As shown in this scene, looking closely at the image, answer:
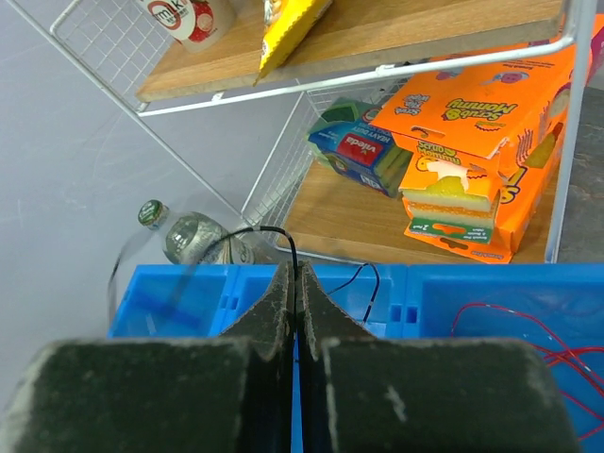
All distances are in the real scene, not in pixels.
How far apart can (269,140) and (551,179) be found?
36.3 centimetres

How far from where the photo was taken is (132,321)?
1.278ft

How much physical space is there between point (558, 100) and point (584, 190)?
0.429 feet

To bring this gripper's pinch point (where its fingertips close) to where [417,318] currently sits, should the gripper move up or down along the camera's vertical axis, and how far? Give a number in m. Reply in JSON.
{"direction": "down", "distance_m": 0.041}

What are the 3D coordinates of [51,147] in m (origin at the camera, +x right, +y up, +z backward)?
(-0.275, 0.088, -0.403)

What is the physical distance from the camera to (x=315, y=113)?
1.596ft

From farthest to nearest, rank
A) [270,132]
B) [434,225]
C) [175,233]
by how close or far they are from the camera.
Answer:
[270,132] > [175,233] > [434,225]

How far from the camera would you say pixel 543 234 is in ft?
1.052

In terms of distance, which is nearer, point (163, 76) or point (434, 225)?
point (163, 76)

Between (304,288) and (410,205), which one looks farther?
(410,205)

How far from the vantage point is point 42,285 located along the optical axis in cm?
47.9

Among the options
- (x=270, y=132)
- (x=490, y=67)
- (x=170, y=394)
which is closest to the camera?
(x=170, y=394)

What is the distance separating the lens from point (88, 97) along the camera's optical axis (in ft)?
1.303

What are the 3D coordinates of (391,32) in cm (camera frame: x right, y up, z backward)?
(4.2, 9.0, -16.9)

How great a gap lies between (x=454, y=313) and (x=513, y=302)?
44 millimetres

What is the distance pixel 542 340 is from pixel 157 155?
45.4cm

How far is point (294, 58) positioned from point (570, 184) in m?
0.301

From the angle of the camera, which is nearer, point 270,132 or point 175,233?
point 175,233

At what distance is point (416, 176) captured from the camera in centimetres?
30.8

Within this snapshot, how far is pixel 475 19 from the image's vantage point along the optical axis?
14.7 cm

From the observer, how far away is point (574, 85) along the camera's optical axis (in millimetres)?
140

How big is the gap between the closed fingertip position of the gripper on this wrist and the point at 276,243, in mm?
322

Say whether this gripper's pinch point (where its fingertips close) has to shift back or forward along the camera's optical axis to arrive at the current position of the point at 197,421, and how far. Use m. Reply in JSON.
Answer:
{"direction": "back", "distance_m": 0.115}

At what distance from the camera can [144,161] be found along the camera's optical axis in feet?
1.535

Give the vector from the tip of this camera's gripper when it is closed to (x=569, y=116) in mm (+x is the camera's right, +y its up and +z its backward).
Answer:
(114, 64, -2)

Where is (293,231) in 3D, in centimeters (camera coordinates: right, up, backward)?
(-0.8, -0.6, -46.3)

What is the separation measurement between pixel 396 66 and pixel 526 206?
0.198 meters
